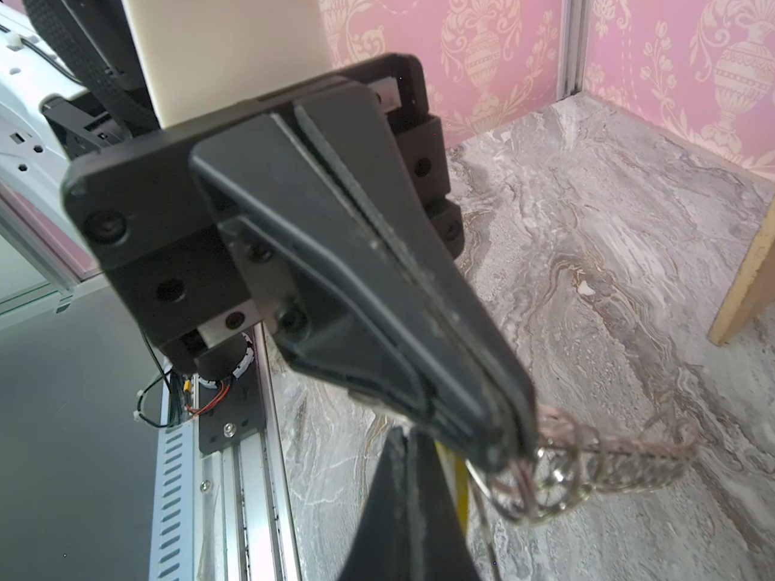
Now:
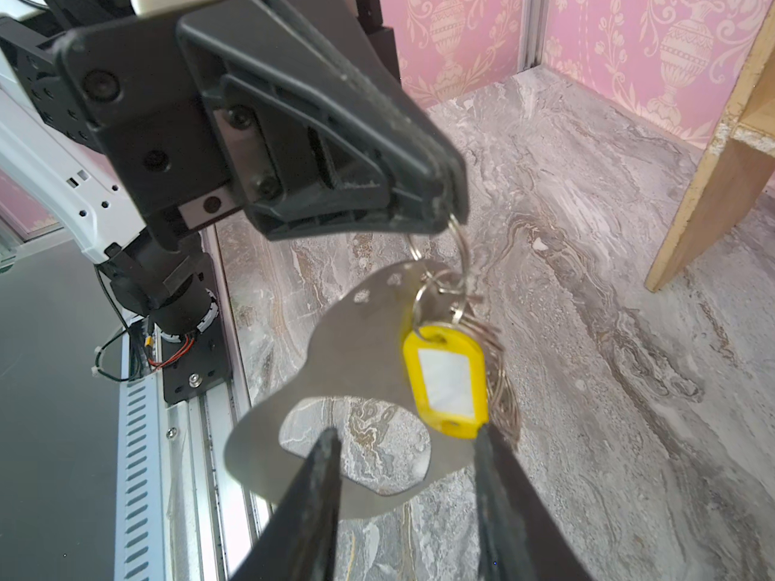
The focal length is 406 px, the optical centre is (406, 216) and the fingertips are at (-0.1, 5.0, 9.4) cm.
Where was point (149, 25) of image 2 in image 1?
[160, 156]
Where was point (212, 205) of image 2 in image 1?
[235, 320]
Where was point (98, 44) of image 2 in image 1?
[100, 185]
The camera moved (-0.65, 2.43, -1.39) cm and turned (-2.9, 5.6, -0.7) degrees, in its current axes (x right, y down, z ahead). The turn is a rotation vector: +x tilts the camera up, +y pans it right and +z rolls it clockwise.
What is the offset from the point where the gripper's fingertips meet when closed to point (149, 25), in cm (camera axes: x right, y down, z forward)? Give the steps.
Match in image 1: (160, 156)
Lens distortion: small, but non-square pixels can throw off triangulation
Estimated depth ≈ 10.0 cm
Right of the camera ≈ -6.4 cm
Down from the camera ≈ -4.4 cm
Offset = (right, down, depth) - fingertips = (-6.4, -4.4, 10.0) - (-0.1, 5.0, 9.4) = (-6.3, -9.4, 0.6) cm
Between the fingers? no
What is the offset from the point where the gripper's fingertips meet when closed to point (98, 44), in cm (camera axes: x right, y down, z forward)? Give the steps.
Match in image 1: (100, 185)
Lens distortion: small, but non-square pixels can throw off triangulation
Estimated depth ≈ 9.6 cm
Right of the camera ≈ -7.3 cm
Down from the camera ≈ -3.8 cm
Offset = (right, down, depth) - fingertips = (-7.3, -3.8, 9.6) - (-0.1, 5.0, 9.4) = (-7.2, -8.8, 0.2) cm
Between the fingers? no
